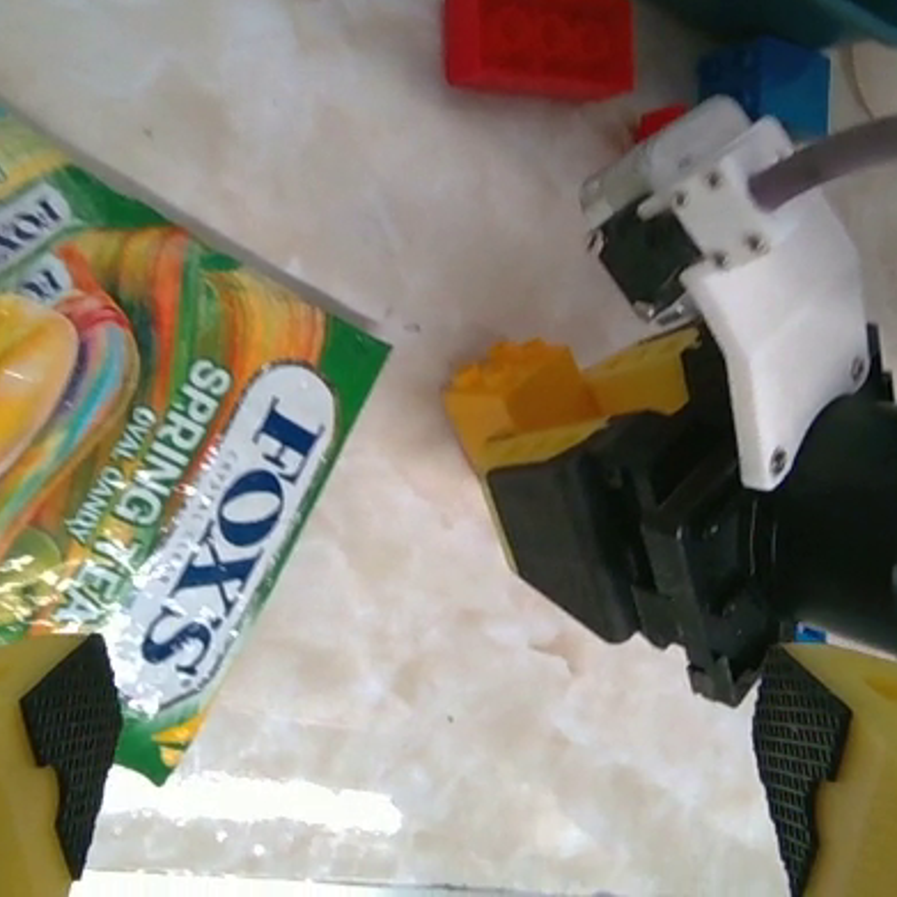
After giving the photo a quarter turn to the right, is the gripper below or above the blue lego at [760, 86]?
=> Above.
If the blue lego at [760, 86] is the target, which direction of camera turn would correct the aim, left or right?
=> Right.
